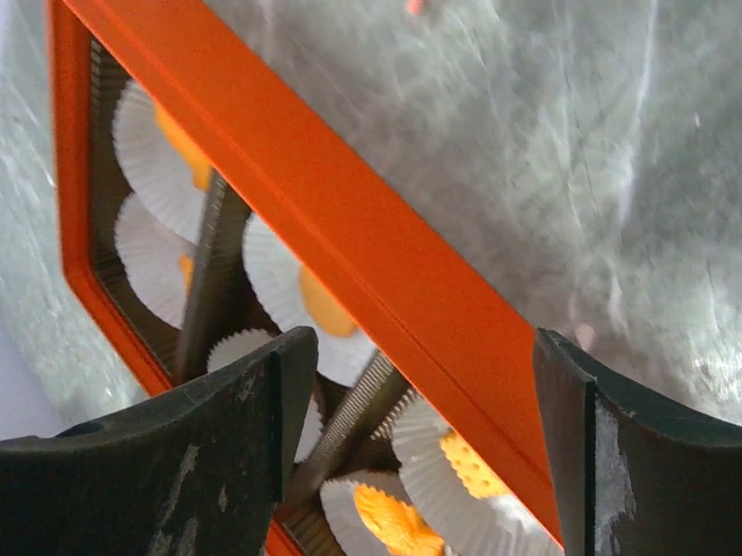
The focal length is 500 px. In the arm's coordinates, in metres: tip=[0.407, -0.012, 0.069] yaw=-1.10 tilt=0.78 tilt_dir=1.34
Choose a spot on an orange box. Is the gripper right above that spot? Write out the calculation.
Orange box: pixel (443, 324)
Going straight down, the gripper lands at: (522, 277)
Error right in the image ~ -0.011 m
Error up in the image ~ -0.009 m
Image right, in the arm's axes = (cos(yaw), sin(yaw)) = (cos(-1.10), sin(-1.10)) = (0.454, -0.891)
Image up, in the arm's axes = (-sin(yaw), cos(yaw)) = (0.891, 0.454)
Move = error right * image right + error up * image up = -0.011 * (0.454, -0.891) + (-0.009) * (0.891, 0.454) = (-0.013, 0.006) m
Goal = tip + move = (0.407, -0.012) + (-0.013, 0.006) = (0.394, -0.006) m
Length of the move = sqrt((-0.013)**2 + 0.006**2) = 0.014 m
Lined up (within 0.02 m)? 0.014 < 0.02, so yes
